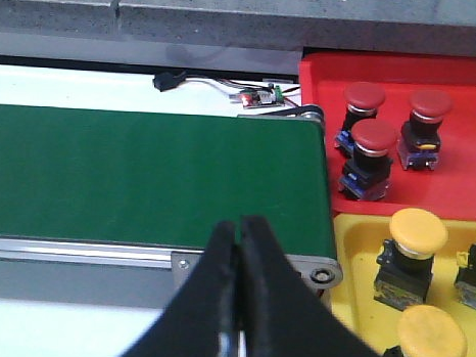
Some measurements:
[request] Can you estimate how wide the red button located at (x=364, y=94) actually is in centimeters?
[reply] Approx. 3.5 centimetres
